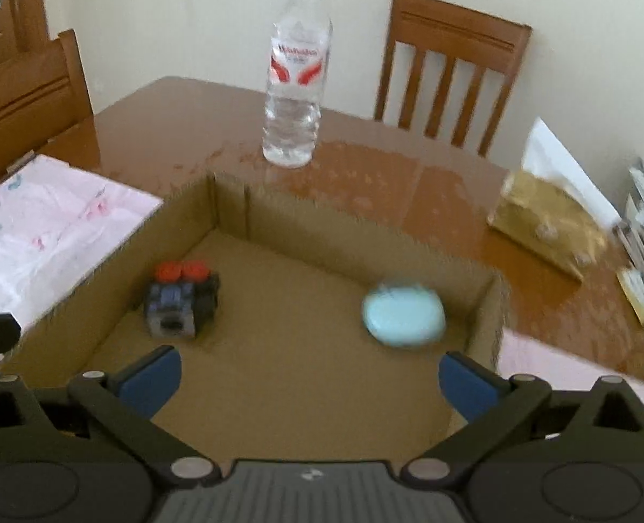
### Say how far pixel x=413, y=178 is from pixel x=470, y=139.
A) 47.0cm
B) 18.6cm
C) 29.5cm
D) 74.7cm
D

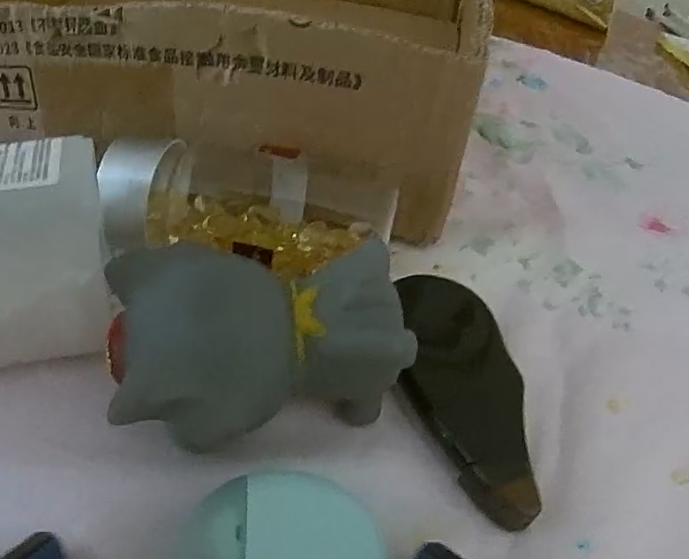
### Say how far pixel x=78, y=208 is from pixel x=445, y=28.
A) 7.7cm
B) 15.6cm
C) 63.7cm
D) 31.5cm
D

